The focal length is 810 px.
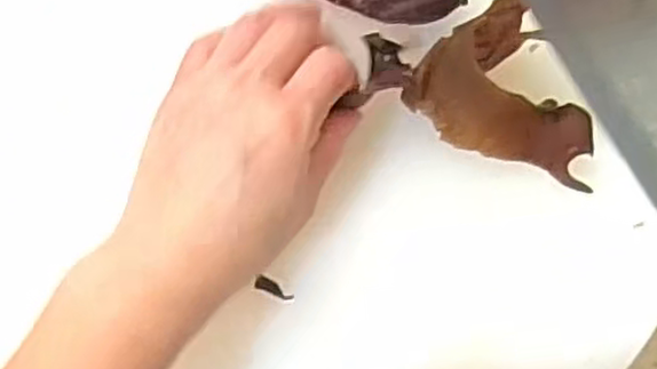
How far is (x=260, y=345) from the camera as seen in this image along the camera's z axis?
0.371 metres

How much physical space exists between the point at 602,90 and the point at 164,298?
0.569ft

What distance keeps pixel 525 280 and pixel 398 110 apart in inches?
3.79

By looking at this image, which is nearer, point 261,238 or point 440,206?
point 261,238

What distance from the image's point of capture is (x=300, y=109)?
30.7cm

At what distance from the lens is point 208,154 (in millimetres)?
302

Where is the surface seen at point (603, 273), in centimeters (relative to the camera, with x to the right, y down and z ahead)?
(12.1, 3.9, 35.7)

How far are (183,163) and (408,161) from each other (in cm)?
10.9

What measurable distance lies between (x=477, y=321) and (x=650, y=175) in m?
0.116

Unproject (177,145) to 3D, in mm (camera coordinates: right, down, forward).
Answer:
(-57, -15, 311)

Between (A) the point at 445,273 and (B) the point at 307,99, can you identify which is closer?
(B) the point at 307,99

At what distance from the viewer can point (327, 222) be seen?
0.371 metres

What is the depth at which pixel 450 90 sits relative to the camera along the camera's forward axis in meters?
0.353

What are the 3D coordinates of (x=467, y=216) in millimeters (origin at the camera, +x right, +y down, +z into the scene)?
(63, 14, 370)

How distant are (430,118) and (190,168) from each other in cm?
11.4

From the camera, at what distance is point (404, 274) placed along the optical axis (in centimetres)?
37.7

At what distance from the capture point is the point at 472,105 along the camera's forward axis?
0.354m

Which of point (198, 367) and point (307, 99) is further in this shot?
point (198, 367)

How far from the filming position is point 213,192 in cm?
29.9

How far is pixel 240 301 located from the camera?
1.201 feet

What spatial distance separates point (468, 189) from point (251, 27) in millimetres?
122
